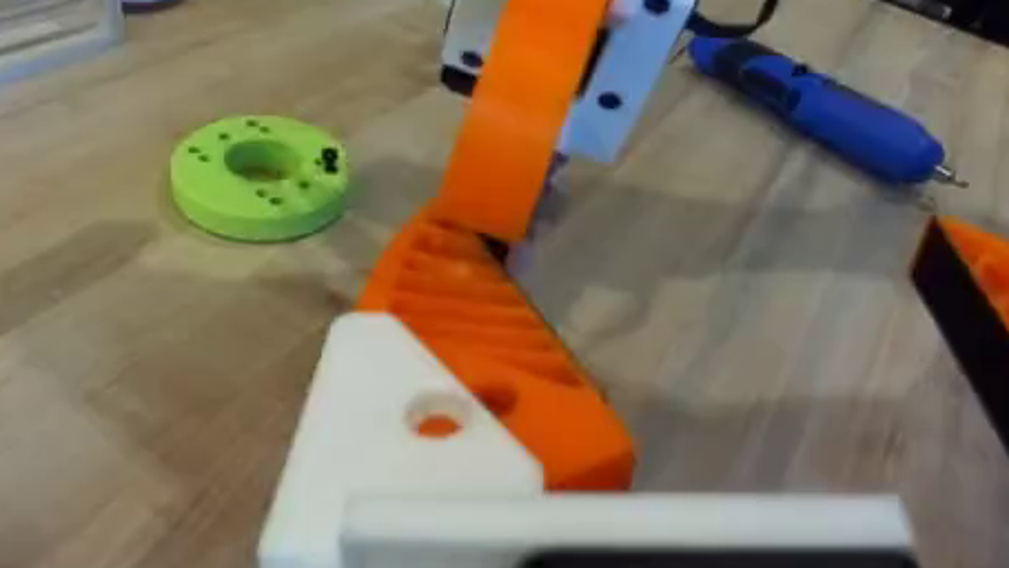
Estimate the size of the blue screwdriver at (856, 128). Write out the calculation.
Real size ≈ 22.9 cm
Edge pixels: (689, 45), (965, 183)
Size in pixels = √((965 - 689)² + (183 - 45)²) = 309 px
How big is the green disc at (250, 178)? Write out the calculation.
Real size ≈ 8.3 cm
Edge pixels: (171, 178), (347, 178)
Size in pixels = 347 - 171 = 176 px
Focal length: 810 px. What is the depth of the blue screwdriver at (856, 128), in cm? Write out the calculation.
Depth = focal length · real size / size in pixels = 810 · 22.9 / 309 = 60.0 cm
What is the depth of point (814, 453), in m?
0.363
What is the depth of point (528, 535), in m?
0.078
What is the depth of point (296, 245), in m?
0.399
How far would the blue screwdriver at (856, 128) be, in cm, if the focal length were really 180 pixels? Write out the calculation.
Depth = focal length · real size / size in pixels = 180 · 22.9 / 309 = 13.3 cm
